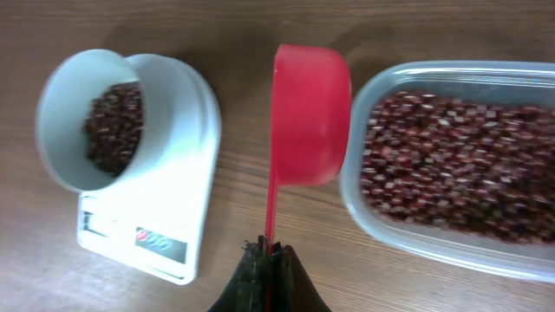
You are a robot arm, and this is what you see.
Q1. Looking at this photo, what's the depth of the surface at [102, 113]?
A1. about 0.276m

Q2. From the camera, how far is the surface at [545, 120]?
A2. about 0.181m

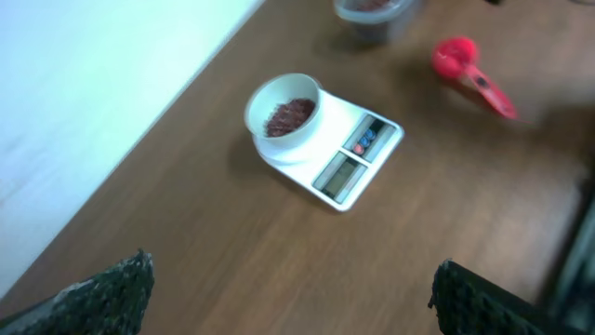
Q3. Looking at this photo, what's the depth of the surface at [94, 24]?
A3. about 0.548m

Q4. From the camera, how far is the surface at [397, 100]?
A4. about 0.482m

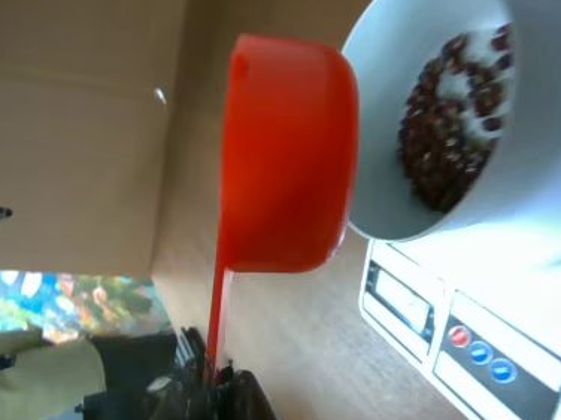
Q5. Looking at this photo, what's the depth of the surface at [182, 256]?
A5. about 0.819m

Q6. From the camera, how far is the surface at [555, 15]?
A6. about 0.208m

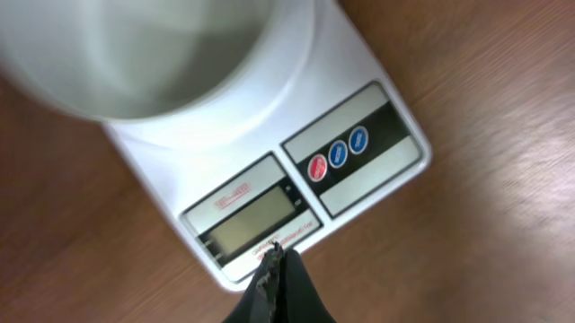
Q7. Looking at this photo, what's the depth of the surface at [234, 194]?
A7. about 0.173m

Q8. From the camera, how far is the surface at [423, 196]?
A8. about 0.190m

